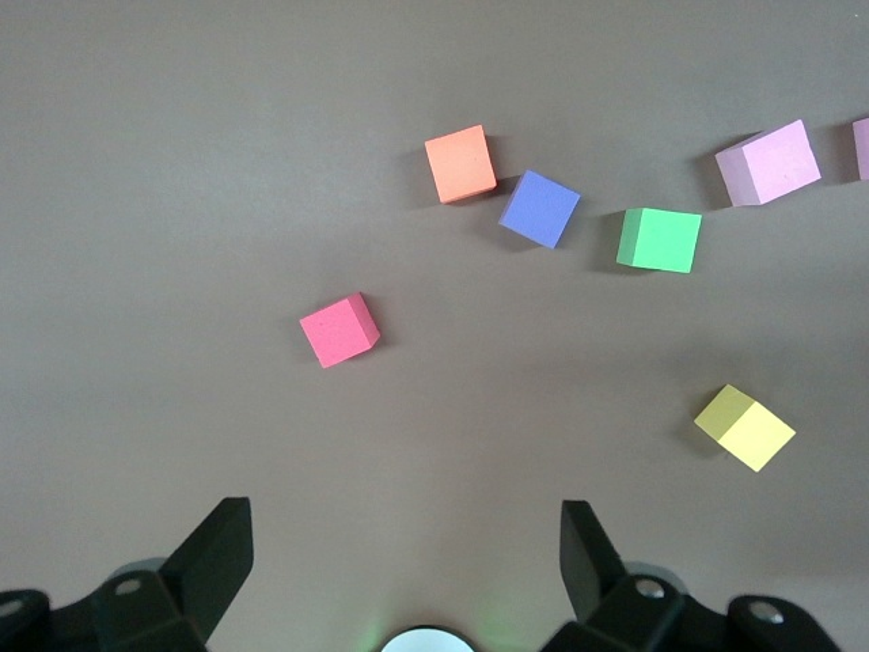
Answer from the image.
what sideways direction should the green block at 659,238 move in to be centred in the image horizontally?
Left.

If the gripper fingers can only open to 5 cm, is the green block at 659,238 narrow enough to fit between them?
No.

To put the pale yellow foam cube at 735,420 where the pink block at 342,332 is, should it go right or left in the photo?
Left.

To get the green block at 659,238 onto the pale yellow foam cube at 735,420, is the required image direction down or up?
Down.

